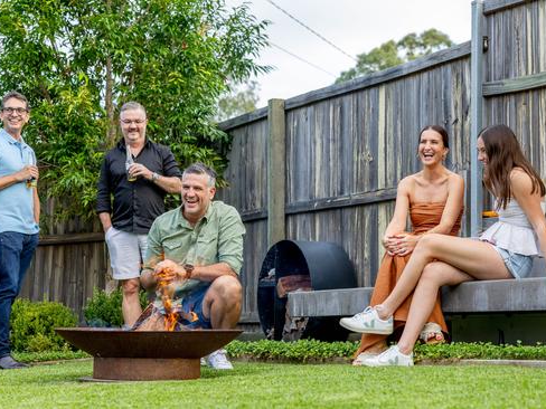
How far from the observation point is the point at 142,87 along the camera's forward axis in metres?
9.33

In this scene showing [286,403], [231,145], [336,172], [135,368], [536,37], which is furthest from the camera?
[231,145]

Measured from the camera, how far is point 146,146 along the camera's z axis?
687cm

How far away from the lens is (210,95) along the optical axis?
957cm

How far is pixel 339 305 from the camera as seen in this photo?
250 inches

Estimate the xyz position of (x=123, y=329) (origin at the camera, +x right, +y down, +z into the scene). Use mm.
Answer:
(-693, 578, 4796)

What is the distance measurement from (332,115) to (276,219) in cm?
106

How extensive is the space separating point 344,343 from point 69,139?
389 cm

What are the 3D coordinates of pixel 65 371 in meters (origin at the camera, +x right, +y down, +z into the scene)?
(-1.20, 0.97, 5.97)

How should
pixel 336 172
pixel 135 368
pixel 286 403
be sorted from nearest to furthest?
pixel 286 403
pixel 135 368
pixel 336 172

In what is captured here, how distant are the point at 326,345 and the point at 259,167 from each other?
3225mm

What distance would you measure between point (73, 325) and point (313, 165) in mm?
2548

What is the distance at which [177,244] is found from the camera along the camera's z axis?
5553 millimetres

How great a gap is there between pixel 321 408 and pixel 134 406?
2.22 feet

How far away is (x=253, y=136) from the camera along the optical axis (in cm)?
927

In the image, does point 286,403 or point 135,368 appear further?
point 135,368

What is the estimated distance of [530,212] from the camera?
547cm

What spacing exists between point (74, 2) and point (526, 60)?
455 cm

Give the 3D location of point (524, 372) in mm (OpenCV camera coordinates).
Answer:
(1038, 696, 4269)

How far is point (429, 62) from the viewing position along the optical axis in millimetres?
7265

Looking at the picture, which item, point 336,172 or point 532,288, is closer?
point 532,288

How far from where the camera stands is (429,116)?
23.8 ft

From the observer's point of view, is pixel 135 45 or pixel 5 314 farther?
pixel 135 45
